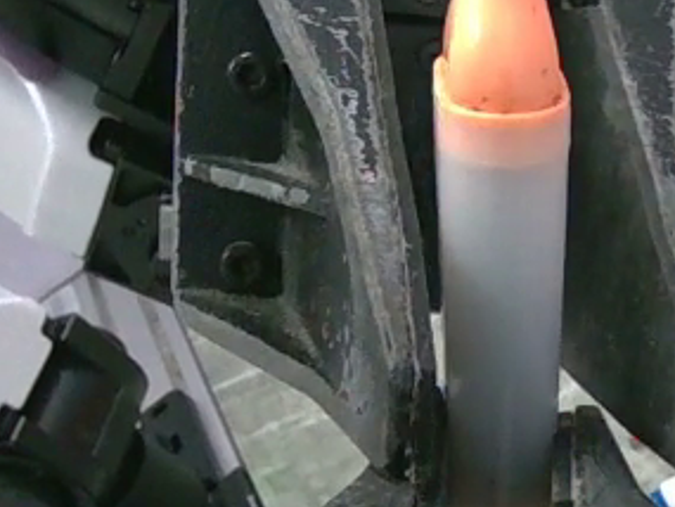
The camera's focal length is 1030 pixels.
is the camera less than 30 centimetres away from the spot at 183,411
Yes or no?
No.
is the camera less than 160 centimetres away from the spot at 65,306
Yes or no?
Yes.
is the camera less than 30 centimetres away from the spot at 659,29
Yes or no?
Yes.
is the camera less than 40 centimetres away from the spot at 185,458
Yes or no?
No.
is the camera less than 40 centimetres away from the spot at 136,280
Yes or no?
Yes.
